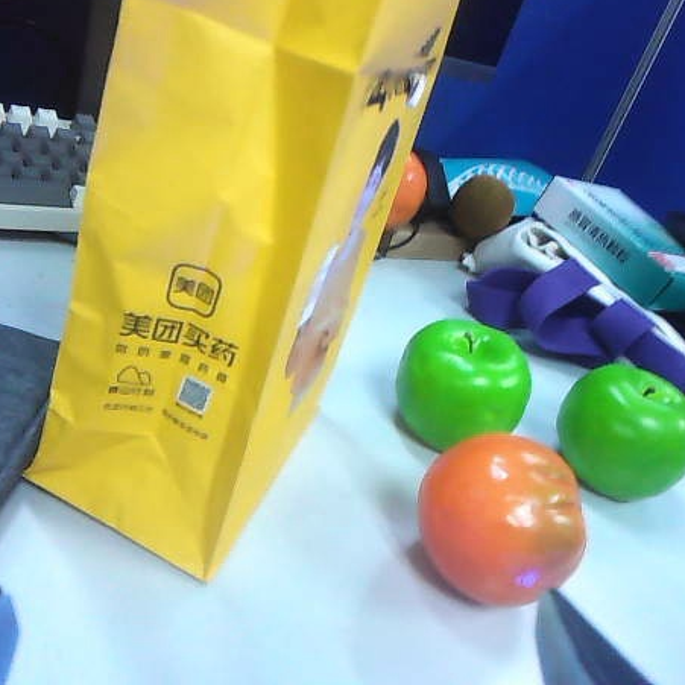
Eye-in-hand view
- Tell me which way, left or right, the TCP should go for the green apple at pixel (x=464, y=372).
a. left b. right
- b
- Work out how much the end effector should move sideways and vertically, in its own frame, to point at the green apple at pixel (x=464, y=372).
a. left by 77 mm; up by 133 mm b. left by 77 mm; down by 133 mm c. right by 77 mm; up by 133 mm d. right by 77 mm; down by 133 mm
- d
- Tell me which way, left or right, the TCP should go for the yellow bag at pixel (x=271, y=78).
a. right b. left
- b
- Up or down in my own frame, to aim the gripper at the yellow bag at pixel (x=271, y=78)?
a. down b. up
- b
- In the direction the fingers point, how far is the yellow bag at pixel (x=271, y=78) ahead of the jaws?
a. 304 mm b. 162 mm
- b
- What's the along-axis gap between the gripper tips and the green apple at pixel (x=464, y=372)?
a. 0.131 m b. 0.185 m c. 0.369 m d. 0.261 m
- d
